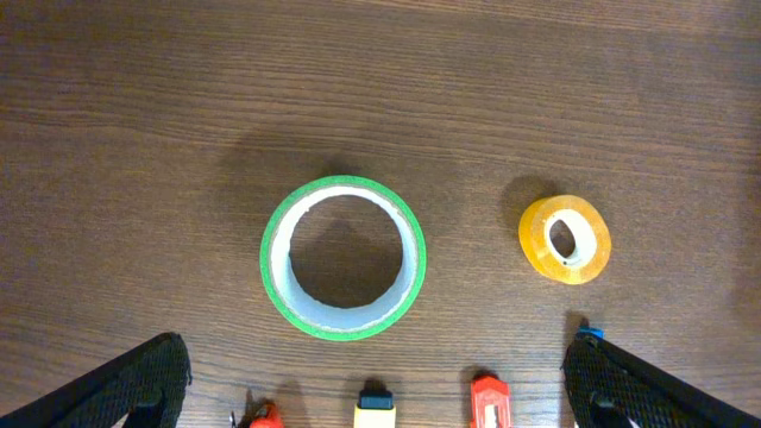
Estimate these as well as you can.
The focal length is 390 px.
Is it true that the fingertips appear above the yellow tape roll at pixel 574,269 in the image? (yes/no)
No.
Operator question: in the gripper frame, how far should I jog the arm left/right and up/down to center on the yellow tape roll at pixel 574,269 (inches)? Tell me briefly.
Go 4.9 inches to the right and 2.7 inches down.
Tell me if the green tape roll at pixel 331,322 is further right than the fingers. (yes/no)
no
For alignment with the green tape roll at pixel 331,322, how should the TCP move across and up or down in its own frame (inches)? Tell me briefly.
You'd move 1.1 inches to the left and 3.0 inches down.
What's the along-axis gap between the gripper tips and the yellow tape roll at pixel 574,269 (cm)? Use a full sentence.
Measured along the approach axis, the fingertips are short of the yellow tape roll at pixel 574,269 by 13.7 centimeters.
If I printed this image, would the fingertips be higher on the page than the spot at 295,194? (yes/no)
No.
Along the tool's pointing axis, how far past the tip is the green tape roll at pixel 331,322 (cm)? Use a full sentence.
Counting only the direction the gripper points, the green tape roll at pixel 331,322 is ahead of the jaw tips by 9.6 centimeters.
